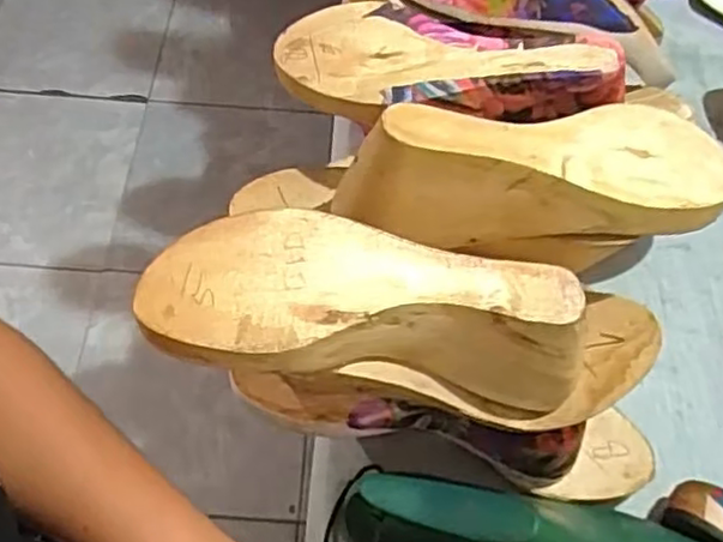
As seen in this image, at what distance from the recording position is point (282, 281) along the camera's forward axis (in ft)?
1.239

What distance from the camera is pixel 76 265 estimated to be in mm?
1456

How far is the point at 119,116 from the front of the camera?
166.1cm

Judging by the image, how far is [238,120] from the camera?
1660mm

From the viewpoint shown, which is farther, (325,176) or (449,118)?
(325,176)

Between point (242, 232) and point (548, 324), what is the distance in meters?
0.158

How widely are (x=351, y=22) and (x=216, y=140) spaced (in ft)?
3.994

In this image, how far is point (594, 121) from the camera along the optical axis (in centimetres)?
43.7

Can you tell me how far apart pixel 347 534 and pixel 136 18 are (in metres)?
1.518

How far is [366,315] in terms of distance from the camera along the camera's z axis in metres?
0.375

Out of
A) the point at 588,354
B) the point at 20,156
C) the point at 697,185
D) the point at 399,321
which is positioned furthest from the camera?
the point at 20,156

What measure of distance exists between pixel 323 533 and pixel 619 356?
230 mm

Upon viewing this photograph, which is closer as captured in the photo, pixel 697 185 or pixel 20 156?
pixel 697 185

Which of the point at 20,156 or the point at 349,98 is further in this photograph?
the point at 20,156

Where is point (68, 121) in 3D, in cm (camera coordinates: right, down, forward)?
(-64.7, -33.3, 164.0)

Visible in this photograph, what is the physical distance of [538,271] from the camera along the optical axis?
39.3 centimetres

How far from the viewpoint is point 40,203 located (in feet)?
4.936

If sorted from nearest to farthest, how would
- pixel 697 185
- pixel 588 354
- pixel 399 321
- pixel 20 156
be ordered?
1. pixel 399 321
2. pixel 697 185
3. pixel 588 354
4. pixel 20 156

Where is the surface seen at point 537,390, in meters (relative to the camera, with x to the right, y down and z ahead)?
(0.094, 0.061, 0.427)

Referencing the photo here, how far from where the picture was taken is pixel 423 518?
1.529 ft

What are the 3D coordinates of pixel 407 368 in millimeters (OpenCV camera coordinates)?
(23, 48, 414)

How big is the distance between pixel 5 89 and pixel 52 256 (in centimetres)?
46.3

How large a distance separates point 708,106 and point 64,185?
1.234m
